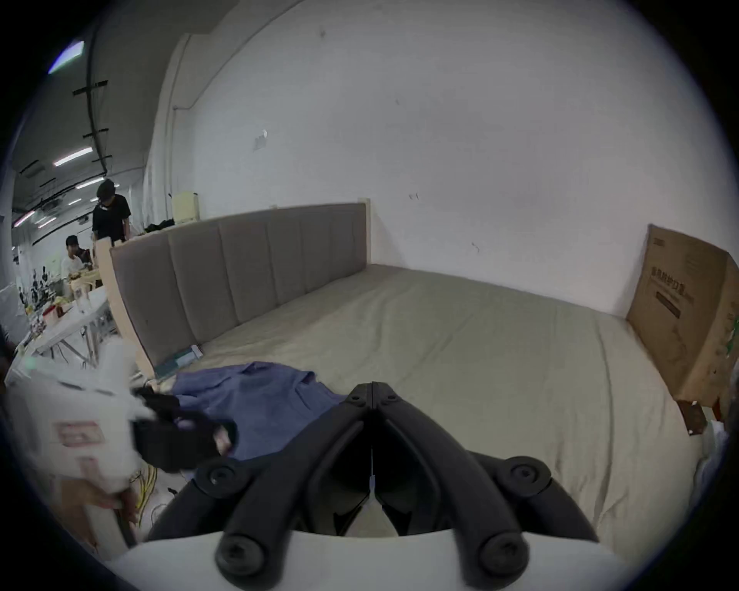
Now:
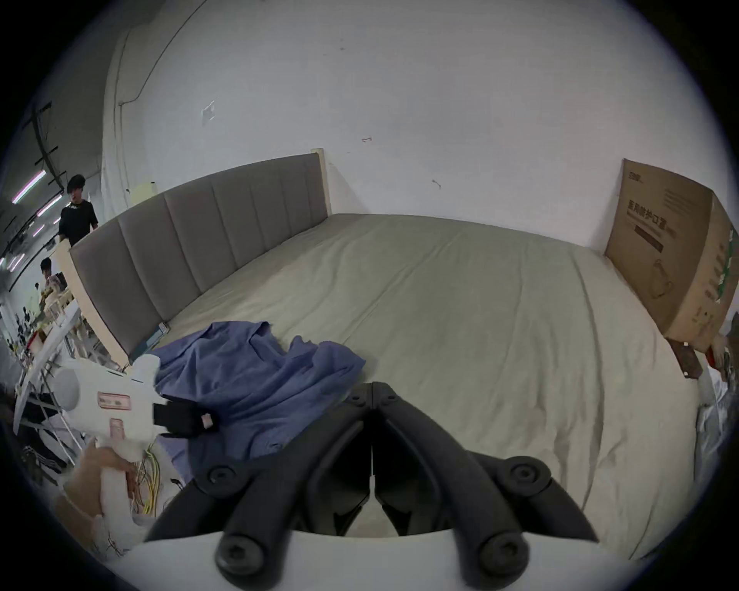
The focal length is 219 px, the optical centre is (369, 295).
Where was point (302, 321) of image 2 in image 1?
[348, 377]
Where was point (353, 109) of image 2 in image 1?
[402, 163]
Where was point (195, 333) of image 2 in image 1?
[234, 367]
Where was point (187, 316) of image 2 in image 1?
[224, 344]
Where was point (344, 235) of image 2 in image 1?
[384, 289]
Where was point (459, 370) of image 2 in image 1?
[493, 436]
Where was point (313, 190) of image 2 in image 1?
[357, 239]
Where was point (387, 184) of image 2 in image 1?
[428, 241]
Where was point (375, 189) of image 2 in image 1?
[416, 245]
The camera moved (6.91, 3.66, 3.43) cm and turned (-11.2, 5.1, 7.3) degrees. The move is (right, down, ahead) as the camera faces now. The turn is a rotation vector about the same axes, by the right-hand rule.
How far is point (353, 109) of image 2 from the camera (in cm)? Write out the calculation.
Match in image 1: (402, 163)
Lens distortion: too large to triangulate
Depth by eye ≈ 80.1 cm
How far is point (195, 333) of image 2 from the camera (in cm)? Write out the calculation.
Match in image 1: (234, 367)
Lens distortion: too large to triangulate
Depth by eye ≈ 41.6 cm
